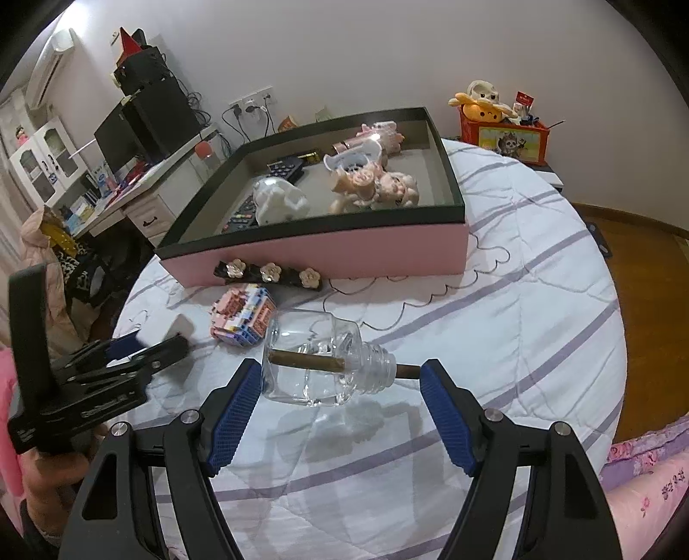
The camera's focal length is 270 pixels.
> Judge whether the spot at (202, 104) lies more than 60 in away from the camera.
nope
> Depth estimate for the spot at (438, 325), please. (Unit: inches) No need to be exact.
~6 in
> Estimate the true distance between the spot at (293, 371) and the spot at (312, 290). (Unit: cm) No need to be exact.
~10 cm
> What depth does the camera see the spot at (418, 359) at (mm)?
~151 mm
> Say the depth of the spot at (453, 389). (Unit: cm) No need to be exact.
~9 cm
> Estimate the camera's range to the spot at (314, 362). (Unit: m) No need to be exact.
~0.11 m
